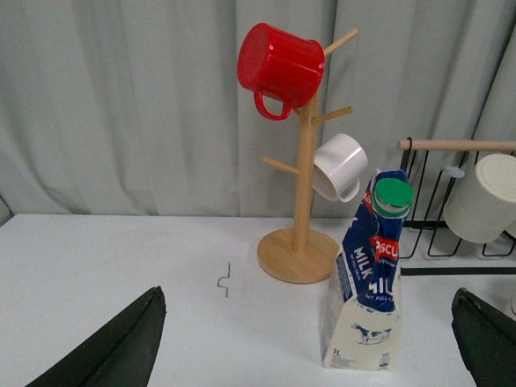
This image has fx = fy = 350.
Looking down the gripper's axis, the fingertips are behind the green cap at (x=392, y=197) by 6.3 inches.
The left-right offset of the small white mug at (x=502, y=185) with respect to the end effector is 10.3 inches right.
In the gripper frame, the vertical correction needed to align with the cup at (x=281, y=65) is 1.0 inches up.
The approach depth from the fingertips to the cup at (x=281, y=65) is about 11.4 inches.
